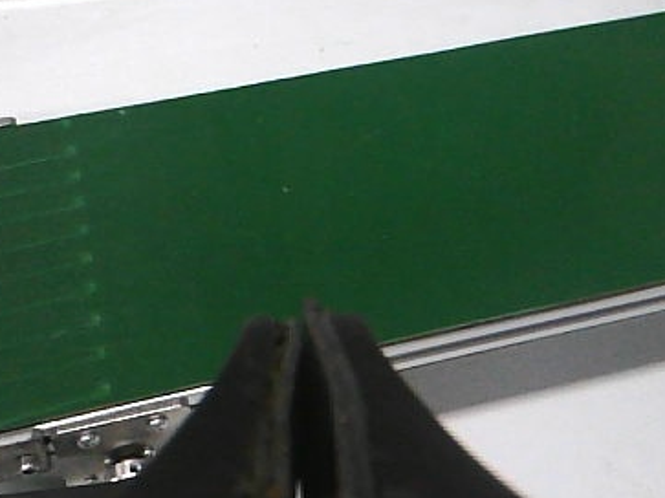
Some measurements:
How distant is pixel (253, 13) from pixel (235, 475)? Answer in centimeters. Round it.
Looks like 52 centimeters.
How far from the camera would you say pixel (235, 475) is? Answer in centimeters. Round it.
Maybe 7 centimeters.
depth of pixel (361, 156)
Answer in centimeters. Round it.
Close to 40 centimeters.
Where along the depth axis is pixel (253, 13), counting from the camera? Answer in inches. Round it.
I'd say 22 inches.
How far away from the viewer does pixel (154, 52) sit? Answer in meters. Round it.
I'd say 0.53 meters.
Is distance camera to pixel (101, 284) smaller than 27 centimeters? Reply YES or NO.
NO
